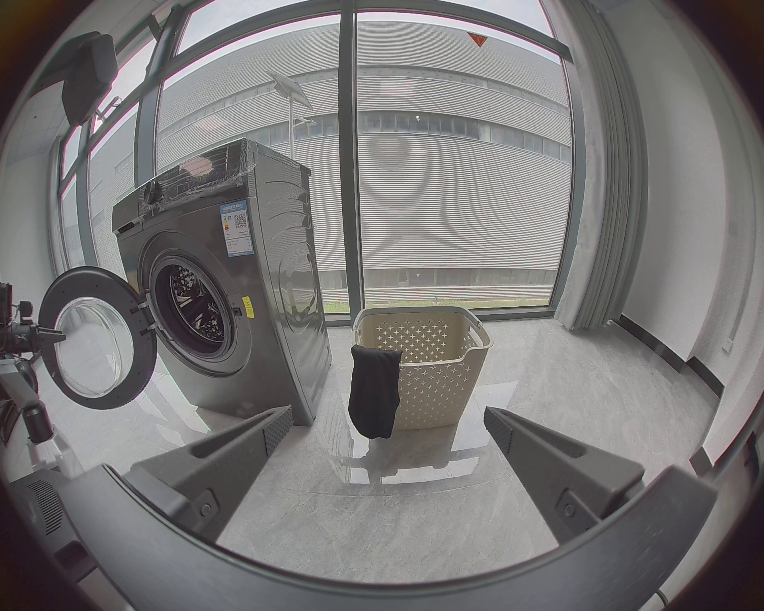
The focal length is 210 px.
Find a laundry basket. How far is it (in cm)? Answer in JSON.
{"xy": [444, 342], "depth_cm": 74.6}
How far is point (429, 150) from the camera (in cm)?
92.7
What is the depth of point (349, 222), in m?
0.942
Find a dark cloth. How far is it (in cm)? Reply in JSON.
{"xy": [375, 397], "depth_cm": 47.4}
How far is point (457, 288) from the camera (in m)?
1.274
